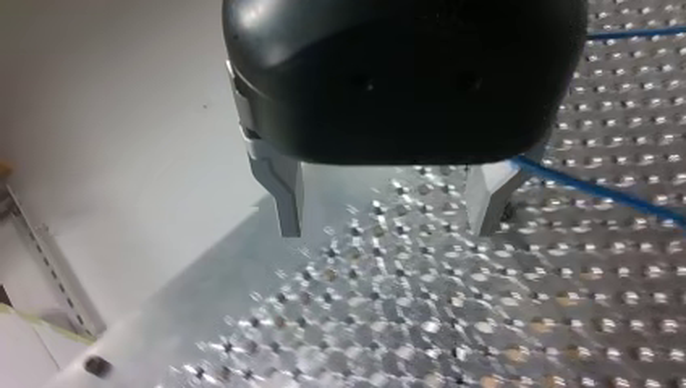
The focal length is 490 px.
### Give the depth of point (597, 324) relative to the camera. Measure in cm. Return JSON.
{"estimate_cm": 24.9}

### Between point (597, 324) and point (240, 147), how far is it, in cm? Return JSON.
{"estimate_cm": 111.7}

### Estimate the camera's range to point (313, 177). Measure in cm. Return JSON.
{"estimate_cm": 33.0}

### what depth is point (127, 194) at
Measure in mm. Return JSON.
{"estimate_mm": 1250}

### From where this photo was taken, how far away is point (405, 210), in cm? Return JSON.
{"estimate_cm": 30.3}

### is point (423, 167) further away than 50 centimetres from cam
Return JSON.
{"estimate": false}

